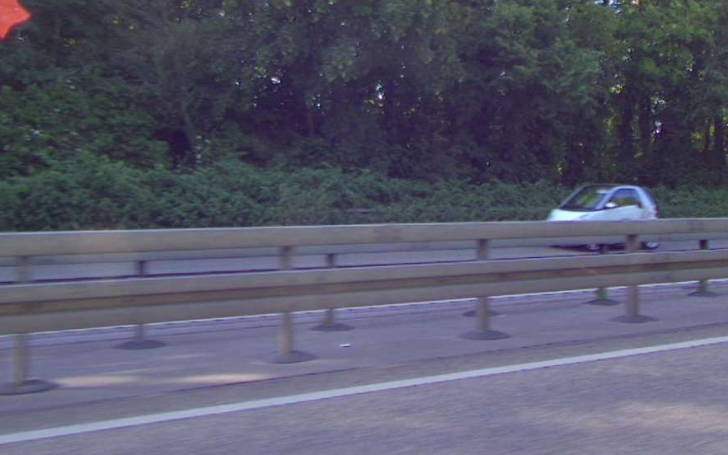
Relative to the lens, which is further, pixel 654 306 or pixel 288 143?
pixel 288 143

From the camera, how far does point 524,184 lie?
26318 millimetres

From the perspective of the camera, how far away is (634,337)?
714cm

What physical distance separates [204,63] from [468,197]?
8.57 metres

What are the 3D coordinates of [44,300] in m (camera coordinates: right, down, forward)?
(-2.14, 0.46, 5.53)

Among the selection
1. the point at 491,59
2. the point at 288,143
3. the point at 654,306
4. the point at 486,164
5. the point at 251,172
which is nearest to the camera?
the point at 654,306

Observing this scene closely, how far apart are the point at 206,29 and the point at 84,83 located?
400 centimetres

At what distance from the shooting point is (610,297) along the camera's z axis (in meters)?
10.3

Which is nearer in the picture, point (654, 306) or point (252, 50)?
point (654, 306)

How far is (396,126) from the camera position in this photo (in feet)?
90.1

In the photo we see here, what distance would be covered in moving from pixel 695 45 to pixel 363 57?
16.5 metres

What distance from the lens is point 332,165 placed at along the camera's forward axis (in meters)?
23.1

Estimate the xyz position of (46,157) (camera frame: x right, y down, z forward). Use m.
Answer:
(-8.25, -1.77, 21.25)

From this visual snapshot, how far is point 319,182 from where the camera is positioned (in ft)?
71.5

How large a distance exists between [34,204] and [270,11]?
9151 mm

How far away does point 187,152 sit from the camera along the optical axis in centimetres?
2441

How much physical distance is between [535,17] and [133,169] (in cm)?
1403

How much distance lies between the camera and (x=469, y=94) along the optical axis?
26826 mm

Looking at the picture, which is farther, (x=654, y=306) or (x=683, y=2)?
(x=683, y=2)

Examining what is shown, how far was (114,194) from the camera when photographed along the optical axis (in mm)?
18949

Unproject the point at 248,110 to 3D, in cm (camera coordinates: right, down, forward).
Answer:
(-359, -355, 2525)

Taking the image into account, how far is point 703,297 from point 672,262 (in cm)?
199

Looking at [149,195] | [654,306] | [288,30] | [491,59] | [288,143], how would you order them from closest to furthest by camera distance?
[654,306], [149,195], [288,30], [288,143], [491,59]
